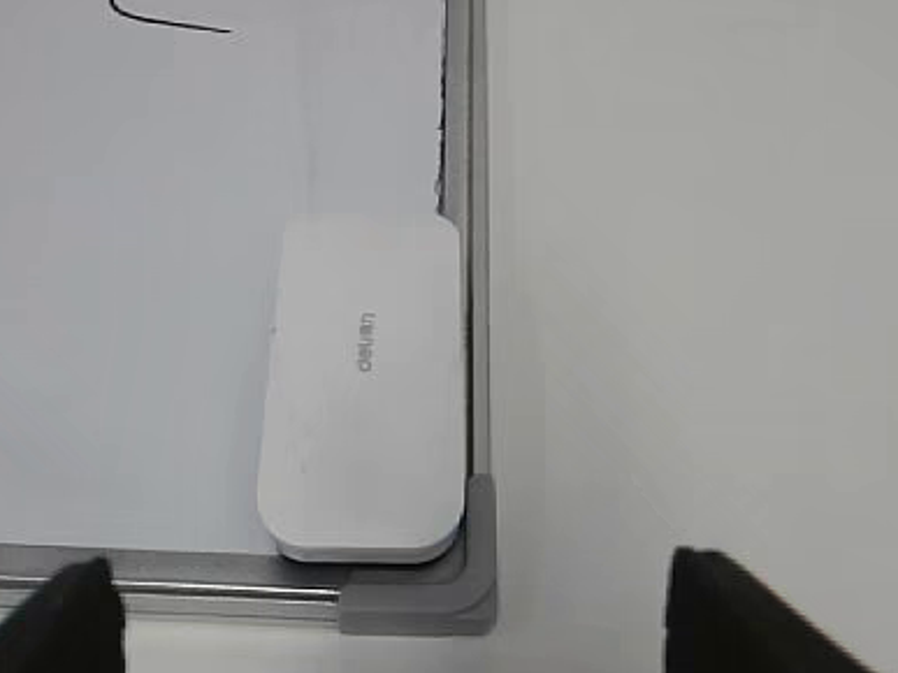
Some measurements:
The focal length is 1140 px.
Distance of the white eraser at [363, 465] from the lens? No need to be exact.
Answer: 33 cm
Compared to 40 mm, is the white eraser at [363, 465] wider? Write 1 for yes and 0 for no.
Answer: 1
